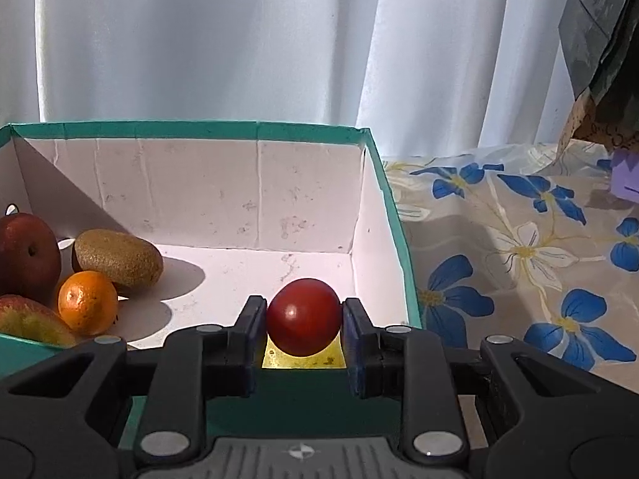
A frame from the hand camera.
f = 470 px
If an object at the centre and the kiwi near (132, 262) were listed from left to right, would the kiwi be listed before or after the centre object?
before
Suppose a hand passes sideways just in front of the lens, blocking the red fruit near (304, 310) later than the kiwi. From which side, right or left, did it enter?
left
If a robot cleared objects in order of distance from the camera, nearest first, would the red fruit near (304, 310) be cleared before the kiwi?
yes
